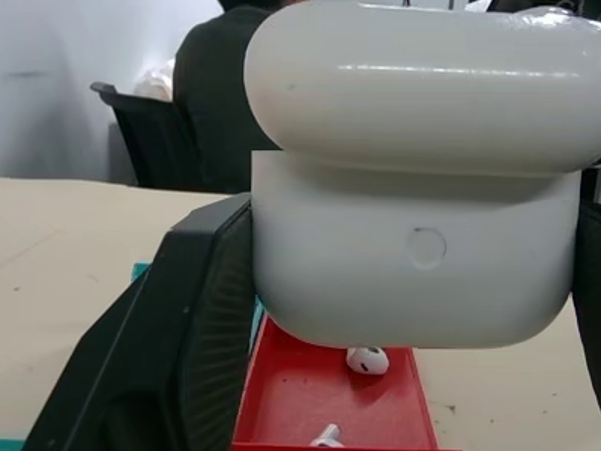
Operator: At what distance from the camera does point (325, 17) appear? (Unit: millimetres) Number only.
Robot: 78
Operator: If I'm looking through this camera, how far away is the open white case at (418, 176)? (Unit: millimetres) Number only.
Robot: 84
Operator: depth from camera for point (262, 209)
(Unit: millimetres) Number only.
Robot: 90
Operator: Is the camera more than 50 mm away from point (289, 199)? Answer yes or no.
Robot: Yes
